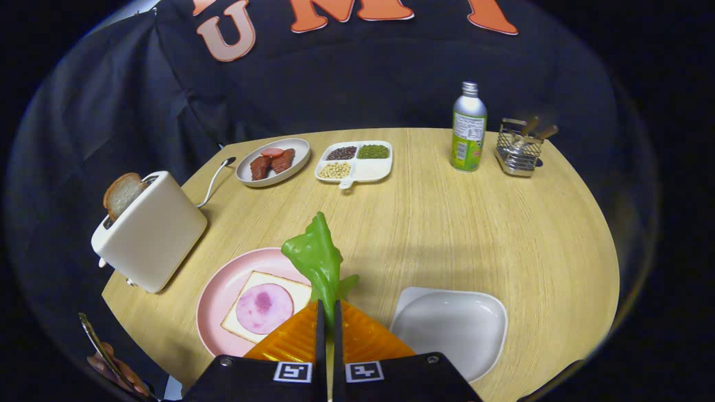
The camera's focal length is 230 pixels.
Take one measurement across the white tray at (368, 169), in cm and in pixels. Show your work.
Actual span ≈ 16.3 cm
Edge pixels: (315, 168), (392, 160)
Span in the image = sqrt((392 - 315)^2 + (168 - 160)^2) = 77 px
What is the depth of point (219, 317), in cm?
24.8
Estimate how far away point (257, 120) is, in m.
0.89
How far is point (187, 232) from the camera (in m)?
0.38
